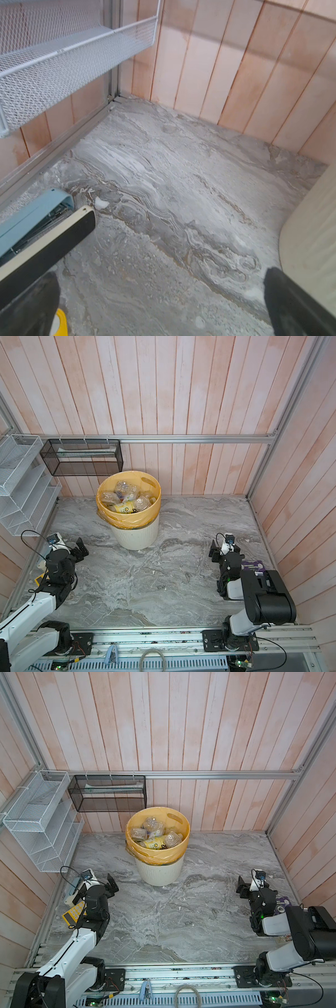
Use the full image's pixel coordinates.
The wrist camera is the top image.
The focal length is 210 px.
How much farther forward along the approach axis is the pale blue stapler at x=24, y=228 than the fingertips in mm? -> 109 mm
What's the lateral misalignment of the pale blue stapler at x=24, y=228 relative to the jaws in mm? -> 143 mm left
